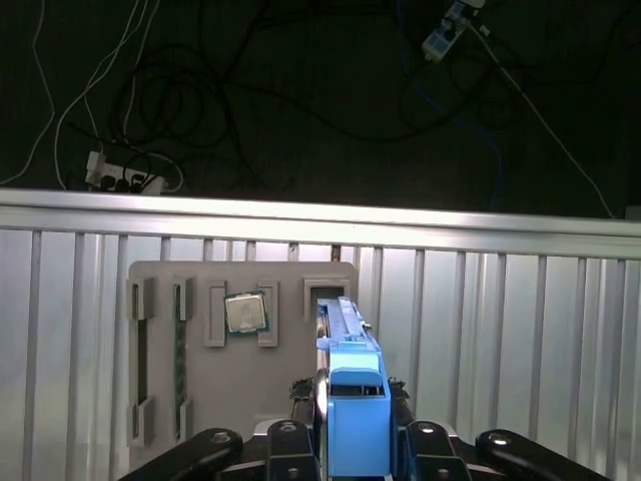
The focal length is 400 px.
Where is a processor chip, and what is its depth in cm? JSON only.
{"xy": [245, 310], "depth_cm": 34.8}
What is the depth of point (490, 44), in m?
1.17
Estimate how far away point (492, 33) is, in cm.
117.0
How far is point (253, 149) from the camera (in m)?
1.16
